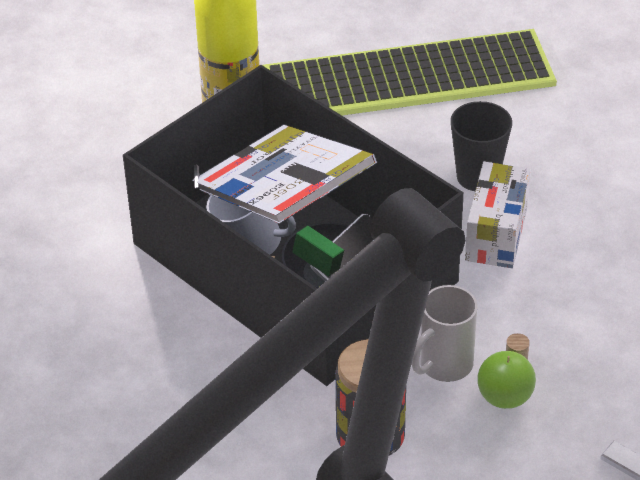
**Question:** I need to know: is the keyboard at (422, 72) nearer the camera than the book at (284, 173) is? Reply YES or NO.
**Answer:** NO

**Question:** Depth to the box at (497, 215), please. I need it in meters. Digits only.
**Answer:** 2.50

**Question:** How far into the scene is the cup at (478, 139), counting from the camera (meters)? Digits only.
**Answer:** 2.66

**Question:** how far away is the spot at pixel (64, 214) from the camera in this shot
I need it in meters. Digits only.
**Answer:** 2.62

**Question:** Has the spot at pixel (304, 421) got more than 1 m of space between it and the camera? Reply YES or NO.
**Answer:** YES

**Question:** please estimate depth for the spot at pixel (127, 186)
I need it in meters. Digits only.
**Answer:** 2.50

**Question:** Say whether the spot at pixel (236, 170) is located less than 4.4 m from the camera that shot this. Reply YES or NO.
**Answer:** YES

